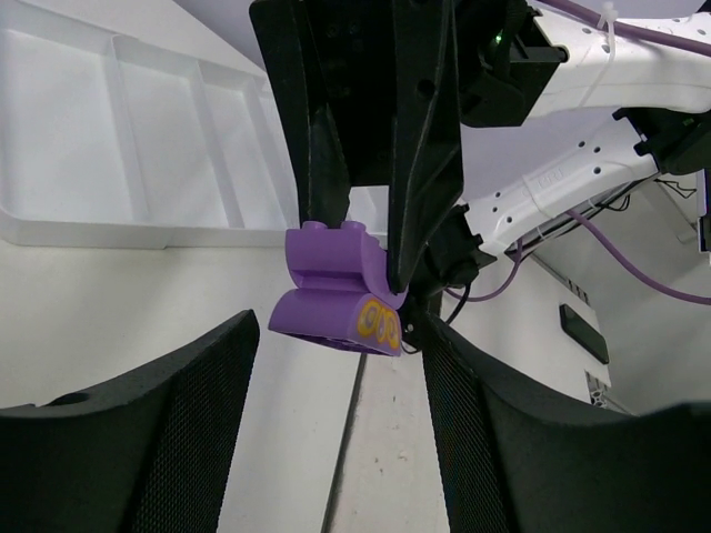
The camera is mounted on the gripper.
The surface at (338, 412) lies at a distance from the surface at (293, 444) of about 2.6 inches.
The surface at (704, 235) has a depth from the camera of 22.8 inches.
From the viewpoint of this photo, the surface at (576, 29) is 11.9 inches away.
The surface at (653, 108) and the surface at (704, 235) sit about 10.9 inches from each other.
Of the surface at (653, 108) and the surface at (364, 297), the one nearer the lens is the surface at (364, 297).
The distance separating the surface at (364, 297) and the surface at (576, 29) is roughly 11.0 inches.
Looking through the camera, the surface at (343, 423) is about 18.4 inches away.
